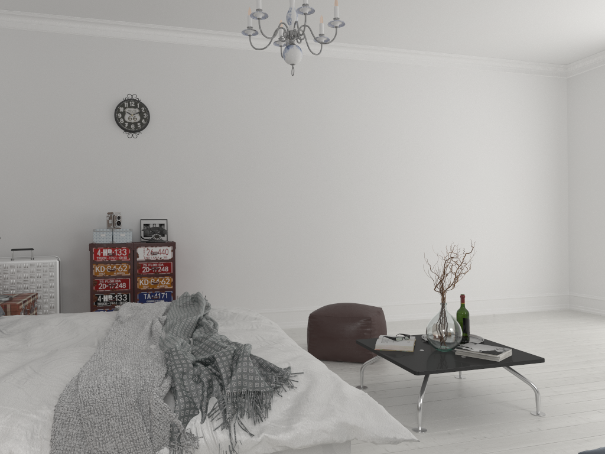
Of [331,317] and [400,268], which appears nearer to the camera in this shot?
[331,317]

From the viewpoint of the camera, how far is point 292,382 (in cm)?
194

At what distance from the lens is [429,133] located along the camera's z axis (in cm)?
601

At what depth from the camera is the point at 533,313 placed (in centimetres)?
630

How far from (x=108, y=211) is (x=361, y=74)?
3.03 m

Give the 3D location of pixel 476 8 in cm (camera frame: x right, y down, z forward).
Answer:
(158, -198, 475)

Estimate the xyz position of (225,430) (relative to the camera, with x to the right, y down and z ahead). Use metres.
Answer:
(-0.26, 0.68, 1.74)

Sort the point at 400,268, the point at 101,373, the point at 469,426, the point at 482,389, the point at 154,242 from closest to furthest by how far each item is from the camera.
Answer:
the point at 101,373 → the point at 469,426 → the point at 482,389 → the point at 154,242 → the point at 400,268

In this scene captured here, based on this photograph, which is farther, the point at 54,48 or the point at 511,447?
the point at 54,48

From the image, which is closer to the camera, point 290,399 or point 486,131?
point 290,399

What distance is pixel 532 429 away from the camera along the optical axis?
273 cm

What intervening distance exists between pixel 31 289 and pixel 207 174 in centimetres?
191

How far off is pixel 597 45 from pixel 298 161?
11.6ft

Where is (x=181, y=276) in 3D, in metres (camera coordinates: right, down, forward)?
(-1.20, 0.49, 5.20)

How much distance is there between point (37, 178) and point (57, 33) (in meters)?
1.36

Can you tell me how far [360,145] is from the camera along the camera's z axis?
5763mm

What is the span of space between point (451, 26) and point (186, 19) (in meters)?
2.57

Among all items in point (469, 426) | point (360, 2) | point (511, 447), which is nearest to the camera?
point (511, 447)

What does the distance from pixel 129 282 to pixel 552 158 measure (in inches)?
203

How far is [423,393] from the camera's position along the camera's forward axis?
9.07ft

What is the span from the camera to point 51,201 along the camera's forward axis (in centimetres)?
486

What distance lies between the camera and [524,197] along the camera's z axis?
251 inches

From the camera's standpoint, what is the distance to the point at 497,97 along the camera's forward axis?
628 cm
